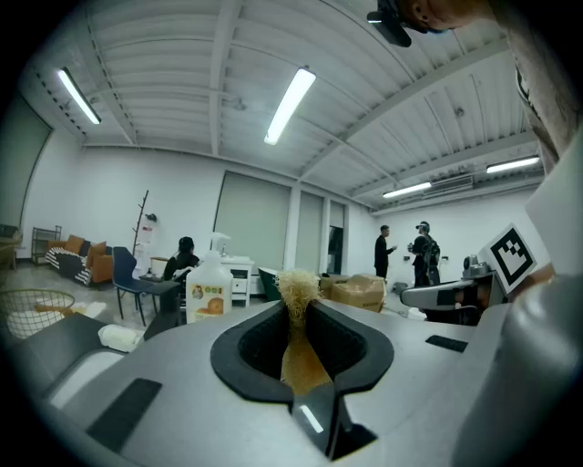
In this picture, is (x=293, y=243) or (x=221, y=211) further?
(x=293, y=243)

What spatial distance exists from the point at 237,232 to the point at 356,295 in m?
2.51

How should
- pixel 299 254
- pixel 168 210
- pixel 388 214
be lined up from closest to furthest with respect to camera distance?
pixel 168 210 → pixel 299 254 → pixel 388 214

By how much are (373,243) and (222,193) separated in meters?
4.76

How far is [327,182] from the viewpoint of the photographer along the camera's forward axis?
11.413 feet

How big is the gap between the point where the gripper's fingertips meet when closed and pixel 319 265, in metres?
3.57

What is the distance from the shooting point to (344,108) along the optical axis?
1451mm

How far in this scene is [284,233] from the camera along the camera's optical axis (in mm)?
3198

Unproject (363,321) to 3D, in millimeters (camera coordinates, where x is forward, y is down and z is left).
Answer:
(62, 47, -36)

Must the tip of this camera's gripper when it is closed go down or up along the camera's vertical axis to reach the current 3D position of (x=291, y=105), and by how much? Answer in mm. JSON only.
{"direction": "up", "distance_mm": 1472}

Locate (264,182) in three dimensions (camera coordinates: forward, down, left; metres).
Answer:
(3.099, -1.186, 0.743)

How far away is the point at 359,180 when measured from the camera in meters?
3.21

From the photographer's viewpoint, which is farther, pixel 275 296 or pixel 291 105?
pixel 275 296

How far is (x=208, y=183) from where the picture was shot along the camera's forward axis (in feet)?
8.13

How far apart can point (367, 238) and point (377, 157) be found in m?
2.74

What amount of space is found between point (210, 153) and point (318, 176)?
2.48 m

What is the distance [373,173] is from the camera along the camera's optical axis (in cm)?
281.1

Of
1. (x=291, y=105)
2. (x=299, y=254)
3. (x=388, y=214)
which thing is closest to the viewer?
(x=291, y=105)

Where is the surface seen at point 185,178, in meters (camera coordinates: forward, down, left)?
(2.240, -1.109, 2.235)

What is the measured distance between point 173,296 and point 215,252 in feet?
0.45

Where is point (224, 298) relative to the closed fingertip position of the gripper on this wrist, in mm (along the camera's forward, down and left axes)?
(135, 78, 152)

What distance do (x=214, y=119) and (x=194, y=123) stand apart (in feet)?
2.09

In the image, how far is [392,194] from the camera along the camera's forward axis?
300.1 centimetres

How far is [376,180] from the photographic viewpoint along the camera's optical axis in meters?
3.05

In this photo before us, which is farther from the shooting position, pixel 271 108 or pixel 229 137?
pixel 229 137

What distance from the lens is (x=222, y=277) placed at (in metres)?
0.26

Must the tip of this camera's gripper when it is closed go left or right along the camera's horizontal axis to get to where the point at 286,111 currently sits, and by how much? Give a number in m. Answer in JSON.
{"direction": "left", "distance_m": 0.122}
